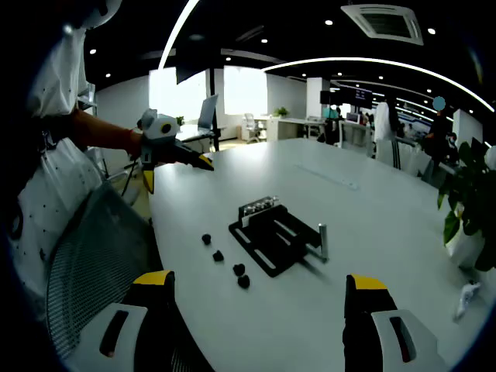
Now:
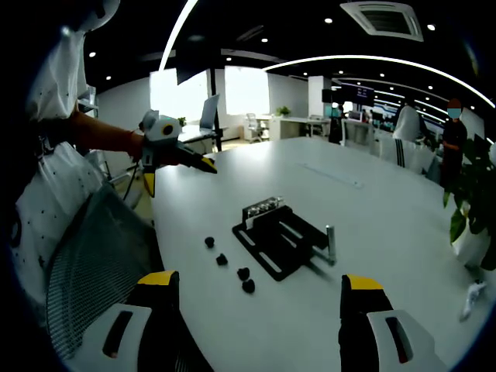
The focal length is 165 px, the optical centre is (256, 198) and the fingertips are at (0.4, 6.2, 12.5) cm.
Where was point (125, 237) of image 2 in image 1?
[124, 234]
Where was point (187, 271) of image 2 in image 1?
[185, 268]
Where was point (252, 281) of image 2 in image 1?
[247, 277]
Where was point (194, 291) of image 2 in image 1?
[191, 286]
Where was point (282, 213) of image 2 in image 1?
[277, 212]
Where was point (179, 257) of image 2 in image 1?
[177, 254]
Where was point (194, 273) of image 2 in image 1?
[191, 270]
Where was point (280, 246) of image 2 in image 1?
[274, 244]
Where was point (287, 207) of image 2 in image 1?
[283, 206]
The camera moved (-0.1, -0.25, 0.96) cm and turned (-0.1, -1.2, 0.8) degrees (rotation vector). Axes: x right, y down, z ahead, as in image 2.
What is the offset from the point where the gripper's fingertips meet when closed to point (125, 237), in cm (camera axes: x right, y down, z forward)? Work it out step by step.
Match in image 1: (124, 234)
Lens distortion: too large to triangulate
Depth by eye ≈ 23.0 cm
Right of the camera ≈ -24.3 cm
Down from the camera ≈ 7.3 cm
Offset = (right, down, depth) - fingertips = (-24.3, 7.3, 23.0) - (0.4, 6.2, 12.5) = (-24.7, 1.1, 10.5) cm
Between the fingers? no
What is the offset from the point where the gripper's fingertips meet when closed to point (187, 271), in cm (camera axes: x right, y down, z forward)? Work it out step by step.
Match in image 1: (185, 268)
Lens distortion: too large to triangulate
Depth by eye ≈ 24.3 cm
Right of the camera ≈ -11.6 cm
Down from the camera ≈ 12.5 cm
Offset = (right, down, depth) - fingertips = (-11.6, 12.5, 24.3) - (0.4, 6.2, 12.5) = (-12.0, 6.3, 11.8) cm
Between the fingers? no
